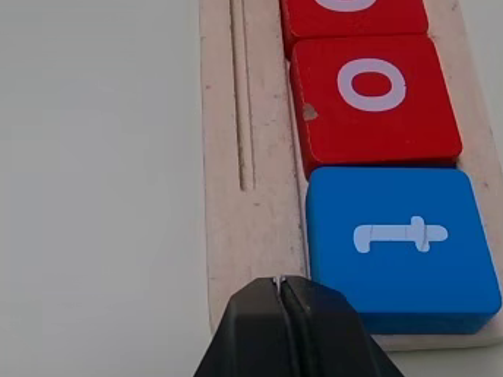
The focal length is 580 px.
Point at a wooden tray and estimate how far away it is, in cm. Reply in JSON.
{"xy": [253, 180], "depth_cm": 12.6}
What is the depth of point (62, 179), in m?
0.133
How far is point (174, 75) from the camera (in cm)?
14.3
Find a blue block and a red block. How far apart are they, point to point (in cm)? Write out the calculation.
Blue block: pixel (396, 241), depth ≈ 11.0 cm
Red block: pixel (370, 95), depth ≈ 12.6 cm
Gap across the image ≈ 3.2 cm
Depth gap = 12.6 - 11.0 = 1.6 cm
Straight-line distance = √(gap across the image² + depth gap²) = √(3.2² + 1.6²) = 3.6 cm
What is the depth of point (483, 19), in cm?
15.1
